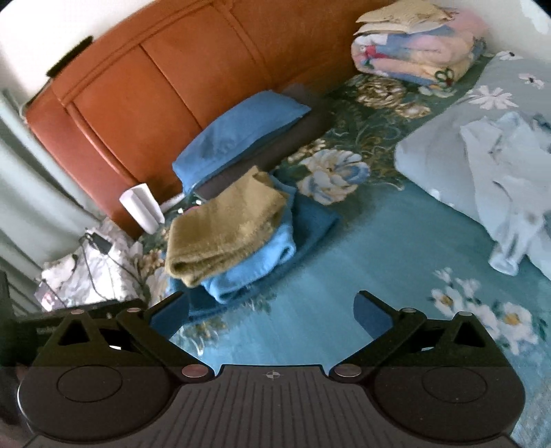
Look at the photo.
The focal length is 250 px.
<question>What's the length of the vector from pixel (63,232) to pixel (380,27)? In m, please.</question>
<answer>1.463 meters</answer>
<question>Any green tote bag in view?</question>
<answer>No</answer>
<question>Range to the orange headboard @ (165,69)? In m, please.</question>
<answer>The camera is 0.598 meters from the orange headboard @ (165,69).</answer>
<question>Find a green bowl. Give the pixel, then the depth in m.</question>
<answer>I don't see the green bowl anywhere in the frame.</answer>
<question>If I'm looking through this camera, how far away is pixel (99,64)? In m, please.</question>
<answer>The depth is 0.503 meters.</answer>
